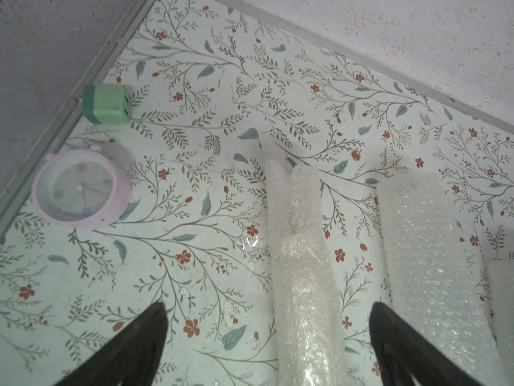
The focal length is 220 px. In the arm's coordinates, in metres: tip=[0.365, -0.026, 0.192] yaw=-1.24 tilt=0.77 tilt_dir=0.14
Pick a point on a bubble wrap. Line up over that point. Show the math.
Bubble wrap: pixel (432, 286)
Spot straight below the gripper: (245, 277)
Offset right in the image ≈ 0.205 m
Offset up in the image ≈ -0.008 m
Image right, in the arm's axes = (cos(yaw), sin(yaw)) = (cos(-1.24), sin(-1.24)) = (0.325, -0.946)
Image up, in the arm's axes = (-sin(yaw), cos(yaw)) = (0.946, 0.325)
Move = offset right * image right + offset up * image up = 0.205 * (0.325, -0.946) + (-0.008) * (0.946, 0.325) = (0.059, -0.197) m
Goal = tip + move = (0.365, -0.026) + (0.059, -0.197) = (0.424, -0.223) m
Distance to move = sqrt(0.059^2 + (-0.197)^2) = 0.206 m
Already lined up (within 0.02 m)? 0.206 >= 0.02, so no
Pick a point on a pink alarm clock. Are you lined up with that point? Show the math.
Pink alarm clock: pixel (81, 189)
Spot straight below the gripper: (245, 277)
Offset right in the image ≈ -0.187 m
Offset up in the image ≈ 0.092 m
Image right, in the arm's axes = (cos(yaw), sin(yaw)) = (cos(-1.24), sin(-1.24)) = (0.325, -0.946)
Image up, in the arm's axes = (-sin(yaw), cos(yaw)) = (0.946, 0.325)
Move = offset right * image right + offset up * image up = -0.187 * (0.325, -0.946) + 0.092 * (0.946, 0.325) = (0.026, 0.207) m
Goal = tip + move = (0.365, -0.026) + (0.026, 0.207) = (0.391, 0.181) m
Distance to move = sqrt(0.026^2 + 0.207^2) = 0.209 m
Lined up (within 0.02 m)? 0.209 >= 0.02, so no
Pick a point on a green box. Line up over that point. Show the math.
Green box: pixel (104, 98)
Spot straight below the gripper: (245, 277)
Offset right in the image ≈ -0.186 m
Offset up in the image ≈ 0.207 m
Image right, in the arm's axes = (cos(yaw), sin(yaw)) = (cos(-1.24), sin(-1.24)) = (0.325, -0.946)
Image up, in the arm's axes = (-sin(yaw), cos(yaw)) = (0.946, 0.325)
Move = offset right * image right + offset up * image up = -0.186 * (0.325, -0.946) + 0.207 * (0.946, 0.325) = (0.135, 0.243) m
Goal = tip + move = (0.365, -0.026) + (0.135, 0.243) = (0.500, 0.217) m
Distance to move = sqrt(0.135^2 + 0.243^2) = 0.278 m
Already lined up (within 0.02 m)? 0.278 >= 0.02, so no
